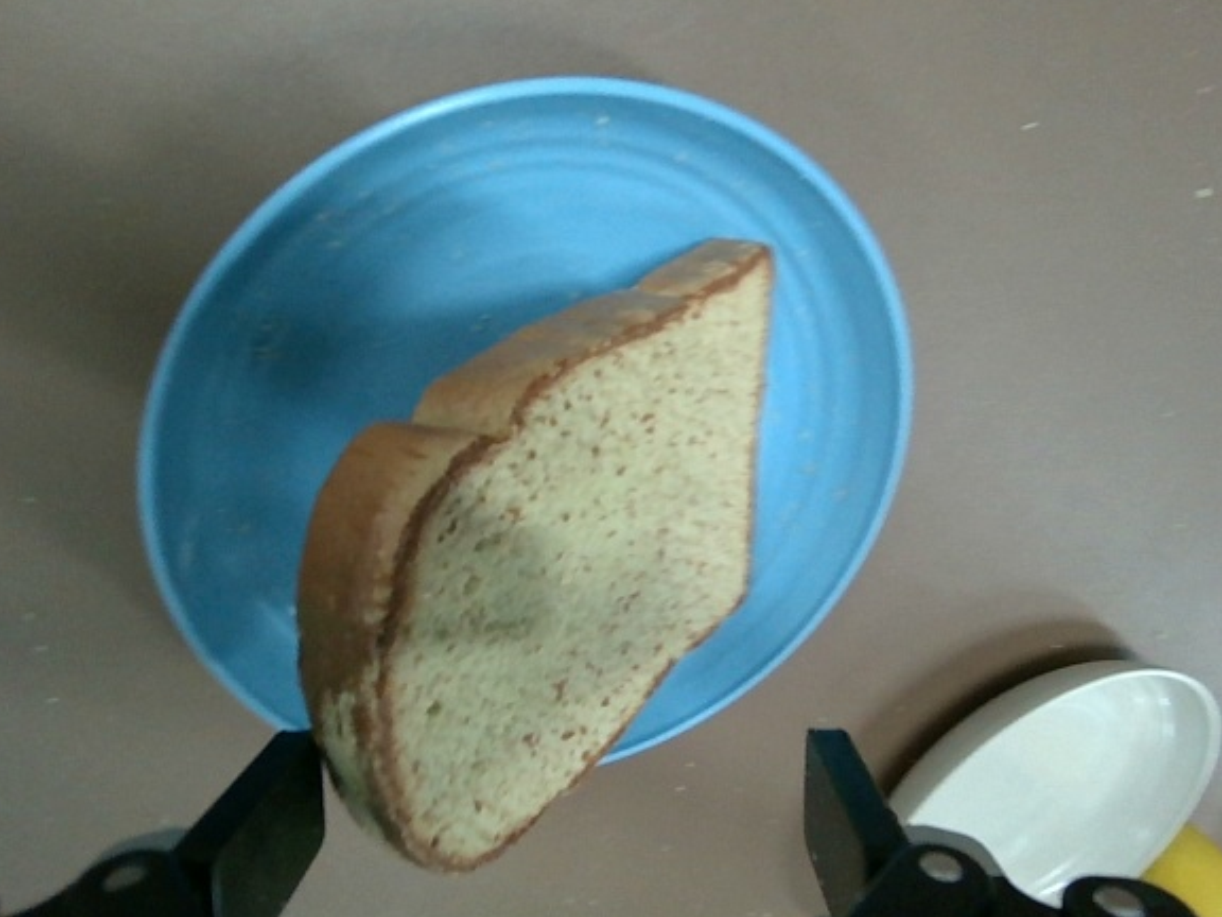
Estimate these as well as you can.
Question: Let's figure out how wide the bread slice is.
A: 13.8 centimetres
B: 8.3 centimetres
Answer: A

Question: hey which is further back, the bread slice or the plate at pixel <495, 204>
A: the plate
B: the bread slice
Answer: A

